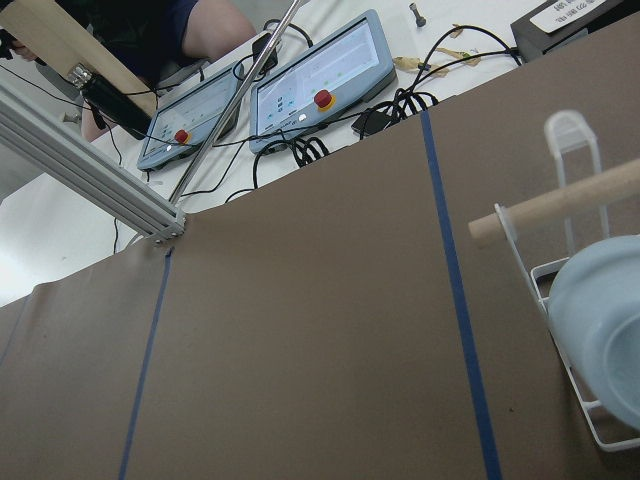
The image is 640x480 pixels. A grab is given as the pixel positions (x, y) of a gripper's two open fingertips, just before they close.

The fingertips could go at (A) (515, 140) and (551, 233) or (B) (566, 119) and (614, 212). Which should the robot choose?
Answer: B

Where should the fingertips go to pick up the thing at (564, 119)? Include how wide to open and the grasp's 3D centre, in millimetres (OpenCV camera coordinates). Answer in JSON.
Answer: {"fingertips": [[538, 183], [619, 155]], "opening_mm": 41, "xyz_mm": [140, -38, 252]}

